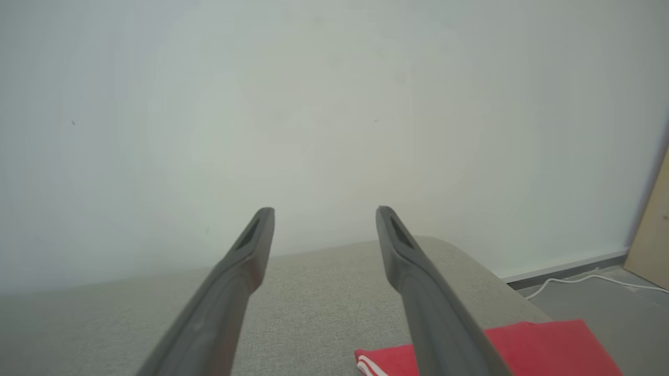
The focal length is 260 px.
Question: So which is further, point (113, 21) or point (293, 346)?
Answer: Point (113, 21).

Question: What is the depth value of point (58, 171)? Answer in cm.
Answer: 43.6cm.

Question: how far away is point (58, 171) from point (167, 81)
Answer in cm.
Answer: 25.9cm.

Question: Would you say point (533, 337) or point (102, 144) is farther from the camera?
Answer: Point (102, 144).

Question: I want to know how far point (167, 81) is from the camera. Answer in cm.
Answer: 42.5cm.

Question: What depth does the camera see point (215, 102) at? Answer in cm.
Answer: 44.8cm.

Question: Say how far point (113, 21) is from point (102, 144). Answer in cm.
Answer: 20.3cm.

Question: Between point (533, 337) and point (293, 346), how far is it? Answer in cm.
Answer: 20.9cm.

